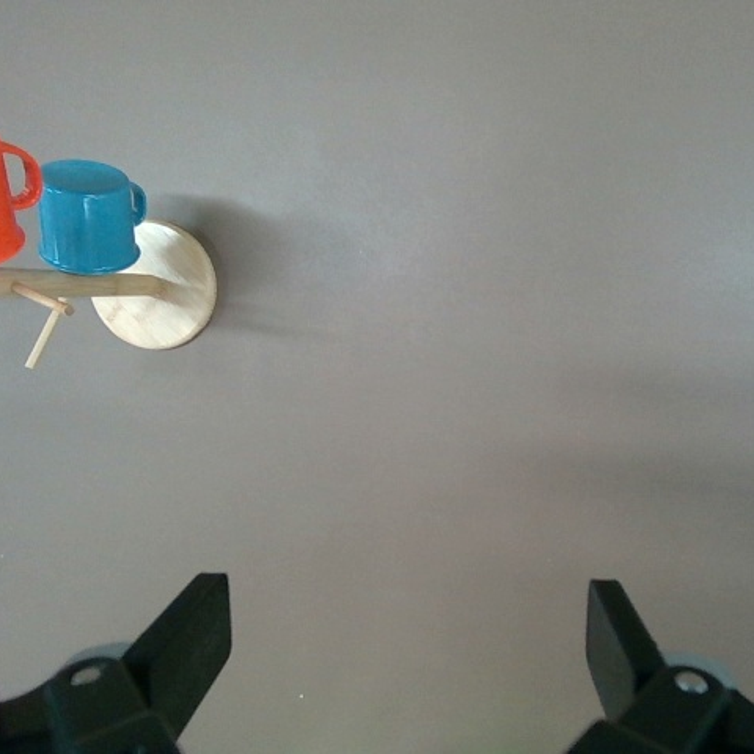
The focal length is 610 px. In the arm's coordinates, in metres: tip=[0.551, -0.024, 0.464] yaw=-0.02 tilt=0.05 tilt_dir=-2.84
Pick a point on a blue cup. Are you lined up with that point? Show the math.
Blue cup: pixel (91, 208)
Where the gripper would land: (460, 396)
Offset right in the picture ≈ -0.274 m
Offset up in the picture ≈ 0.171 m
Picture right, in the arm's axes = (cos(yaw), sin(yaw)) = (cos(-0.02), sin(-0.02)) = (1.000, -0.020)
Picture up, in the arm's axes = (-sin(yaw), cos(yaw)) = (0.020, 1.000)
Move = offset right × picture right + offset up × picture up = -0.274 × (1.000, -0.020) + 0.171 × (0.020, 1.000) = (-0.271, 0.176) m
Target = tip + move = (0.551, -0.024) + (-0.271, 0.176) = (0.280, 0.152) m
Distance to move = √((-0.271)² + 0.176²) = 0.323 m
Lined up (within 0.02 m)? 0.323 ≥ 0.02, so no
